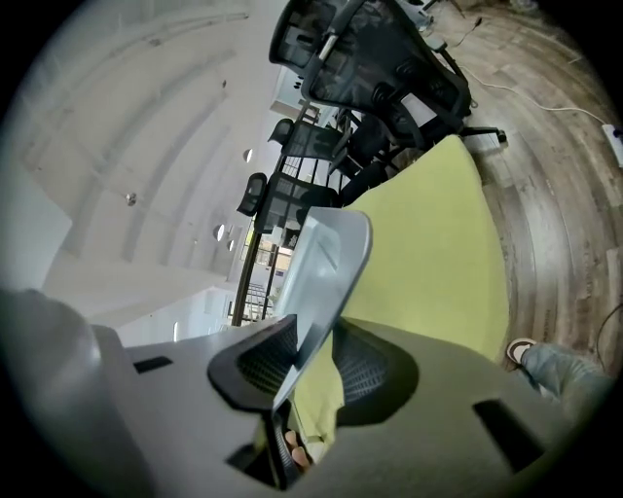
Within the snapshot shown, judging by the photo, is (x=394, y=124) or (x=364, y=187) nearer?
(x=394, y=124)

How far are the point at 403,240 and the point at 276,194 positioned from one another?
1.022 m

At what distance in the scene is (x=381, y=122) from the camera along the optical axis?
0.581m

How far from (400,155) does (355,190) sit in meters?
0.715

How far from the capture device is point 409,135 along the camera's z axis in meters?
0.567

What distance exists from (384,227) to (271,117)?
6576 mm

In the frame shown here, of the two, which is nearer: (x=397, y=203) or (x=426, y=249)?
(x=426, y=249)

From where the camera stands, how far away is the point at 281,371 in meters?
0.086

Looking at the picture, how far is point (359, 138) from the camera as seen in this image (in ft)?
3.420

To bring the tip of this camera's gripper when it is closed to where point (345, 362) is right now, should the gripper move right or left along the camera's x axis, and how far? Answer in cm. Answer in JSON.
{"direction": "right", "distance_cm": 2.8}

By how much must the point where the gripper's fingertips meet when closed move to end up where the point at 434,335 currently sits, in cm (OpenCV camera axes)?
(14.6, 4.9, 1.8)

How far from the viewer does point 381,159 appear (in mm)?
1149

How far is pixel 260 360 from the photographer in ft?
0.211

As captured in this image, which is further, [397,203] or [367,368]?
[397,203]

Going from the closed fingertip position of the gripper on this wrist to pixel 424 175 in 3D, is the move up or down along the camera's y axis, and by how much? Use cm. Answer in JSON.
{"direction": "up", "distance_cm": 16.5}

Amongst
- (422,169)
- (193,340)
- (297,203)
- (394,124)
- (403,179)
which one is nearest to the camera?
(193,340)

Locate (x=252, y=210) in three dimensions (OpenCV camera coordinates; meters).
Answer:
(-0.422, -0.247, 0.970)

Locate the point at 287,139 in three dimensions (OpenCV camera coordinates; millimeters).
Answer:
(-218, -913, 1093)

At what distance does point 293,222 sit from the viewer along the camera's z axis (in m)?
1.046

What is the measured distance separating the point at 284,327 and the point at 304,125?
62.10 inches

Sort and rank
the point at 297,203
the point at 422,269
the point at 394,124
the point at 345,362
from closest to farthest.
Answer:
1. the point at 345,362
2. the point at 422,269
3. the point at 394,124
4. the point at 297,203

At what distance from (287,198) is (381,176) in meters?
0.664

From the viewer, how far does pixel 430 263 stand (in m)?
0.159

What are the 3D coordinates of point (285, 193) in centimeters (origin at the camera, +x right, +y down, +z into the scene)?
(-20.9, -40.5, 107.8)

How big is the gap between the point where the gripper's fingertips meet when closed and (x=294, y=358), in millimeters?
39

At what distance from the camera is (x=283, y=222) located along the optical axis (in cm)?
103.3

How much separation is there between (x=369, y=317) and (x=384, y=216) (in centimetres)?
18.4
